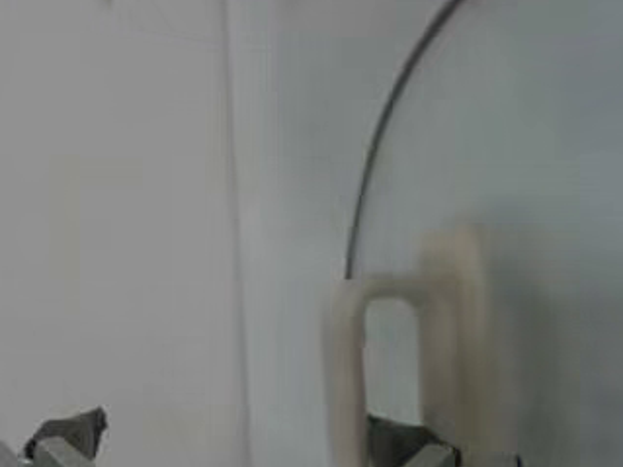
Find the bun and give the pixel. I don't see the bun anywhere in the frame.
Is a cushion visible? No
What depth does the camera see the point at x=20, y=331 at? Answer in centimetres. Depth: 51.6 cm.
which of the handle and the point at x=217, y=86 does the camera see from farther away The point at x=217, y=86 lies farther out.
From the camera's point of view, which is nearer: the point at x=389, y=34 or the point at x=161, y=159? I'd say the point at x=389, y=34.
